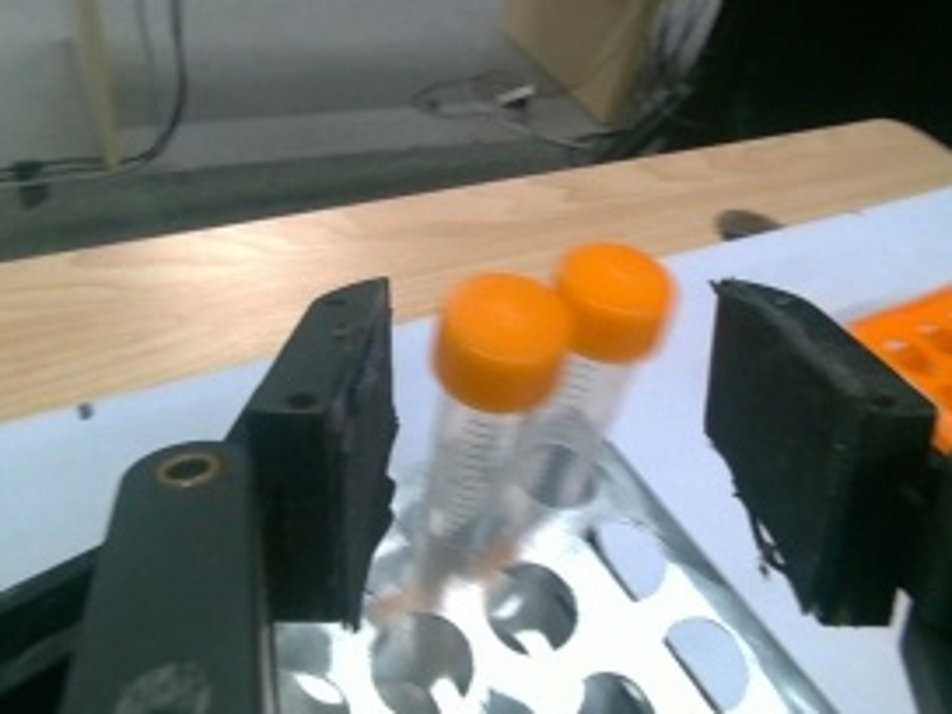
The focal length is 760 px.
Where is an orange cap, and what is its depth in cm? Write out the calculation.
Location: (505, 320)
Endpoints: (485, 407), (518, 278)
Span in the image = √((518 - 485)² + (407 - 278)²) = 133 px
True span ≈ 2.1 cm
Depth = focal length × true span / span in the image = 760 × 2.1 / 133 = 12.0 cm
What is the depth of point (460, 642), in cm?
13.4
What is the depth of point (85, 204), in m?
1.368
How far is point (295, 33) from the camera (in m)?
2.024
